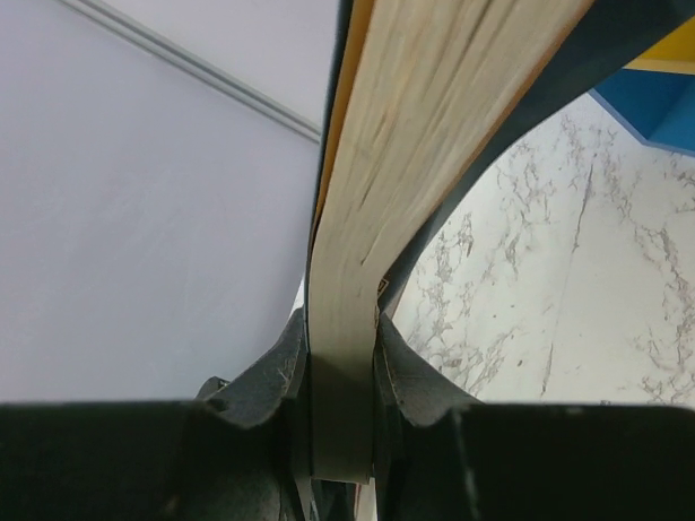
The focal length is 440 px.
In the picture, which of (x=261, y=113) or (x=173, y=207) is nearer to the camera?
(x=173, y=207)

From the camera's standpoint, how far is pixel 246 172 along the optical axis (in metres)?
0.90

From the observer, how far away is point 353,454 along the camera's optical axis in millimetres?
113

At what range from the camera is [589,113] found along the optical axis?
1.466ft

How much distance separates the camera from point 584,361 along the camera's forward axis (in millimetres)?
361

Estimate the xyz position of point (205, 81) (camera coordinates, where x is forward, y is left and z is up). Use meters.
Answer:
(0.852, 0.276, 0.347)

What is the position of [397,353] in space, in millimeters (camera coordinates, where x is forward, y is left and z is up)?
(104, -12, -22)

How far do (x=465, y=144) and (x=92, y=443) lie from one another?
7.7 centimetres

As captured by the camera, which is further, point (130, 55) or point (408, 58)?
point (130, 55)

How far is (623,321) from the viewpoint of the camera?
347 millimetres

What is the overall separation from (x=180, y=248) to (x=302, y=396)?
0.82 metres

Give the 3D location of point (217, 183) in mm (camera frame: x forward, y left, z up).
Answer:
(872, 257, 152)

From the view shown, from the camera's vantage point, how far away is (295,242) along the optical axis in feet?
3.14

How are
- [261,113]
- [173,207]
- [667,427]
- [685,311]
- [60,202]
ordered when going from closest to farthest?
[667,427] → [685,311] → [60,202] → [173,207] → [261,113]

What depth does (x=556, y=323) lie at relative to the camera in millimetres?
396

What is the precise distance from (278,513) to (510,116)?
8.1 centimetres

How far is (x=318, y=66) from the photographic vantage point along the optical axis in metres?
0.74

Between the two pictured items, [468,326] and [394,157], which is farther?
[468,326]

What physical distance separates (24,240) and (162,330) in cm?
26.9

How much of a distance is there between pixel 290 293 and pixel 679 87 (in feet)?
2.44

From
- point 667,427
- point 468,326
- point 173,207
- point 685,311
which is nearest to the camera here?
point 667,427

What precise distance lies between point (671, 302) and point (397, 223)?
0.33 m

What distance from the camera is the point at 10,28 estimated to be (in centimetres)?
70.8
